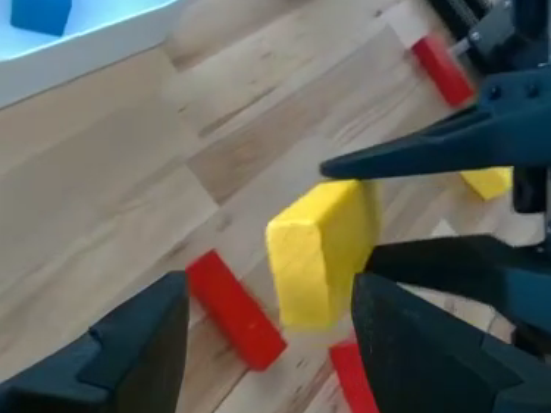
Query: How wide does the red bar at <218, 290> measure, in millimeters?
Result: About 27 millimeters.
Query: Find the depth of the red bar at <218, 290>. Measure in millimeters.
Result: About 283 millimeters from the camera.
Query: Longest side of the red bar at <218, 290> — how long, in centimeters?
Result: It measures roughly 7.6 centimeters.
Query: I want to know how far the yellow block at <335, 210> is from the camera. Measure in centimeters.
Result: Its depth is about 13.9 centimeters.
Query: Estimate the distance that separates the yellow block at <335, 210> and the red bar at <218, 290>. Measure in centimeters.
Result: approx 15.6 centimeters
